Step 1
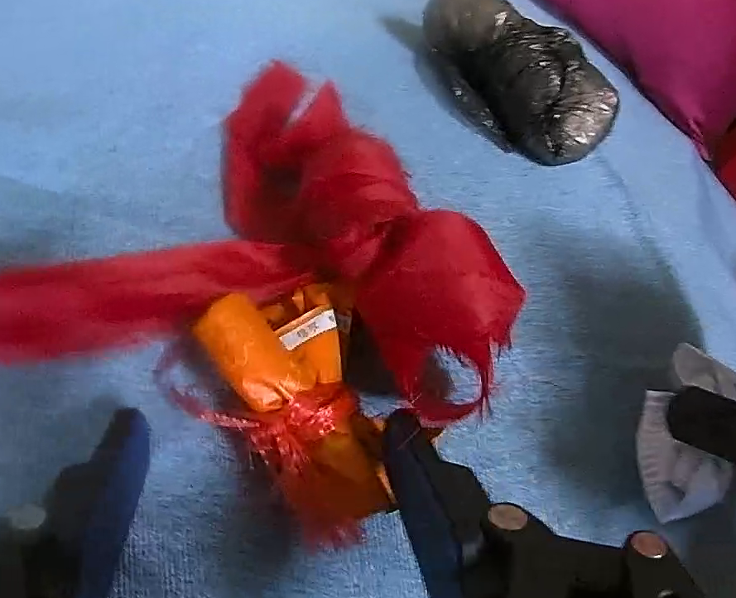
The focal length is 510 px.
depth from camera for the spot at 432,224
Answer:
5.1 inches
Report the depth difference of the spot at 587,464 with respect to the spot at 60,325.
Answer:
1.9 inches
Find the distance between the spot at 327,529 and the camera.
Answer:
4.6 inches
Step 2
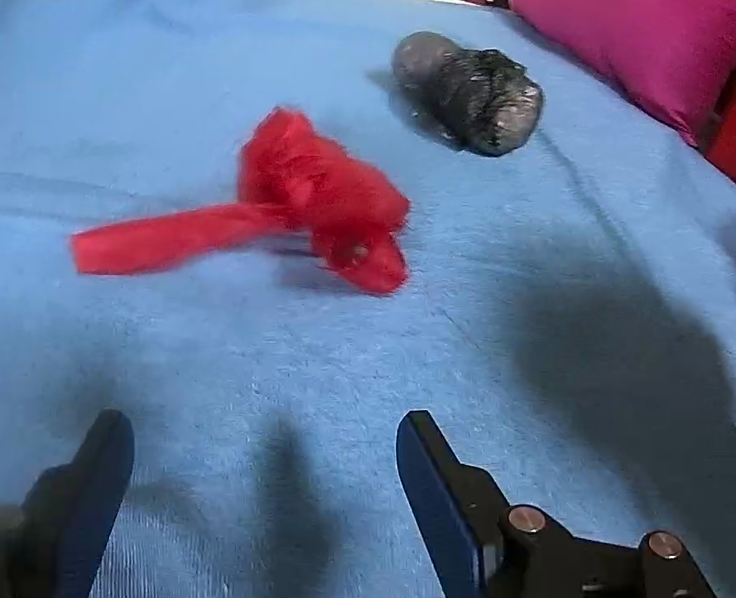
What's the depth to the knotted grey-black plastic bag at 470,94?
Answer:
11.8 inches
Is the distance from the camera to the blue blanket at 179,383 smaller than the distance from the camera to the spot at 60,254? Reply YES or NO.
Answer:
YES
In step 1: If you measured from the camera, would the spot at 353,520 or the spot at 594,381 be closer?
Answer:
The spot at 353,520
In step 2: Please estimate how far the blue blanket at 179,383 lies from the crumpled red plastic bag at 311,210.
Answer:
3.5 inches
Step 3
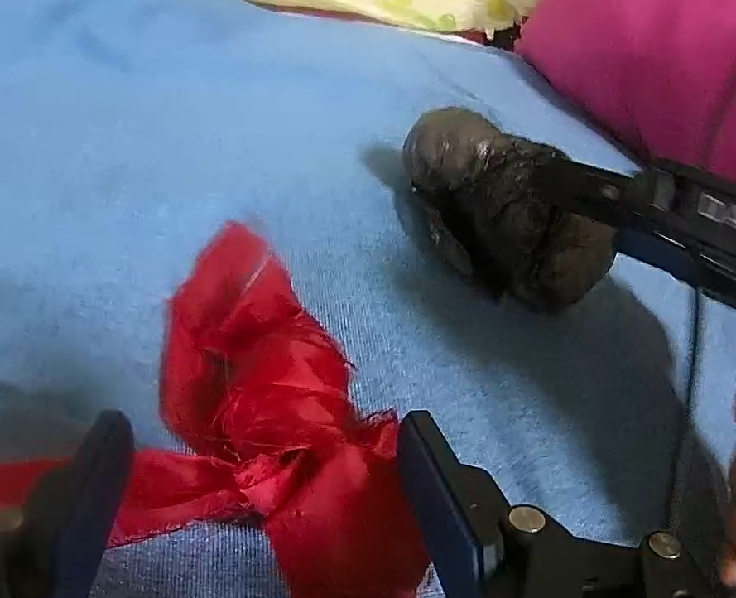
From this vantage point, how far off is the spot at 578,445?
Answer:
7.1 inches
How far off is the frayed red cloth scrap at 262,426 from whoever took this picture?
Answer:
5.0 inches
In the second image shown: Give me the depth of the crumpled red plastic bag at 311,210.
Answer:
8.2 inches
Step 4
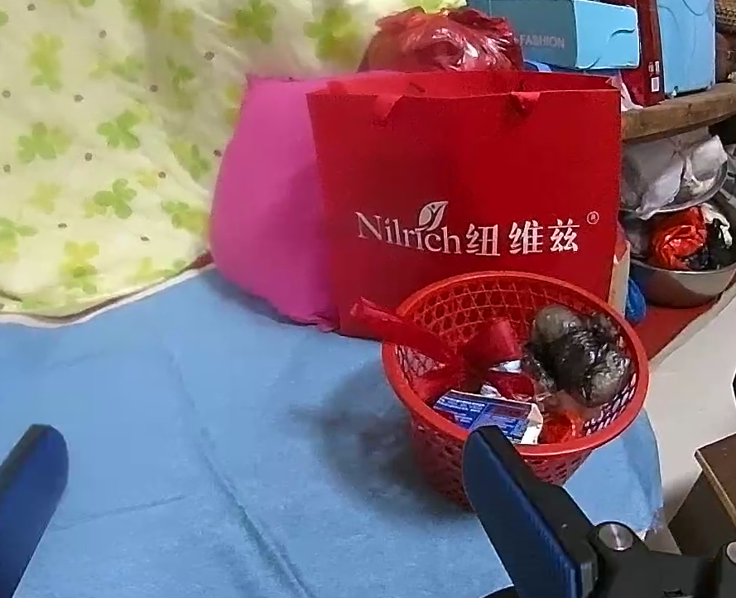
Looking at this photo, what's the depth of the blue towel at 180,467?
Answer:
19.4 inches
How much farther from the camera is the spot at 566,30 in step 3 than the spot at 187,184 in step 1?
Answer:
12.1 inches
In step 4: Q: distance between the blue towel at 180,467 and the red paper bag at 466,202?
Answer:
15.8 inches
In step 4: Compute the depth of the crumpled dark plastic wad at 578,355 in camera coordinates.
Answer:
16.8 inches
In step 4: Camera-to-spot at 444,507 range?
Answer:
17.2 inches
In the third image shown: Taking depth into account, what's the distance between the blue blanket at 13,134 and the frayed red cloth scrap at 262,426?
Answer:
9.0 inches
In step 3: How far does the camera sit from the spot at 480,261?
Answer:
8.8 inches
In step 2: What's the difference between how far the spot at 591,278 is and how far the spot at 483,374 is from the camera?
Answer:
1.9 inches
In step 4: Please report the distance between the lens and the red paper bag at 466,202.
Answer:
19.6 inches
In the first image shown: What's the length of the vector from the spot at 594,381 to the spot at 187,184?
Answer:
6.4 inches
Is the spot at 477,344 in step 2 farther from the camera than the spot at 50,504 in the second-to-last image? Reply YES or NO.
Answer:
YES
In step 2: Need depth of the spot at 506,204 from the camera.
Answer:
11.1 inches
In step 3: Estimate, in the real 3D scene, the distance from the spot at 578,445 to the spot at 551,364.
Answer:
1.5 inches
